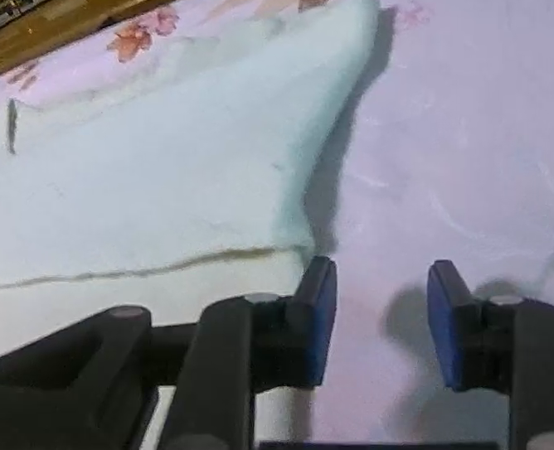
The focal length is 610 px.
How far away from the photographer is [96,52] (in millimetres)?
433

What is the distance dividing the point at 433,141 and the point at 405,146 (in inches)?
0.40

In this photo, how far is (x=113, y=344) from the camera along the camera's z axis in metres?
0.09

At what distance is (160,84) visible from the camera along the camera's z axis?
13.27 inches

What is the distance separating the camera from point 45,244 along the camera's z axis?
0.917 ft

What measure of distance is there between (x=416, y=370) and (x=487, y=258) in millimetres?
39

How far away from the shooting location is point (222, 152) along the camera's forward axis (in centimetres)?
26.1

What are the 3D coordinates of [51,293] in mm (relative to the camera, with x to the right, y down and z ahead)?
(-97, 32, 253)

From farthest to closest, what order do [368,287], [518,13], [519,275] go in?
[518,13], [368,287], [519,275]

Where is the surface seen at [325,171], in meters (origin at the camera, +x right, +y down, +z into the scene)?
(0.018, -0.020, 0.225)

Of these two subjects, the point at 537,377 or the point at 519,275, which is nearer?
the point at 537,377

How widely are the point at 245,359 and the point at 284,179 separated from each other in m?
0.15

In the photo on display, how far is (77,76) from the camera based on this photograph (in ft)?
1.36

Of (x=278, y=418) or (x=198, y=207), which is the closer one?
(x=278, y=418)

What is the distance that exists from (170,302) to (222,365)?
0.14m

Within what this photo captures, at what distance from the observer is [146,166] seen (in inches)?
11.07

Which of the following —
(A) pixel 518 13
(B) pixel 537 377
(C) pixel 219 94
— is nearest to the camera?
(B) pixel 537 377

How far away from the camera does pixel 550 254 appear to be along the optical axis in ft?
0.53

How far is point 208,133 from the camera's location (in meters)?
0.28

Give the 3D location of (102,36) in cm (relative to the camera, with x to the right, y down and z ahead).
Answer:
(-13.8, -13.9, 44.9)

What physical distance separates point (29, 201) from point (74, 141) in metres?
0.04

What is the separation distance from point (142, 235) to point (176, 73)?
0.12 m

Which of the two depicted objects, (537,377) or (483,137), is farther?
(483,137)
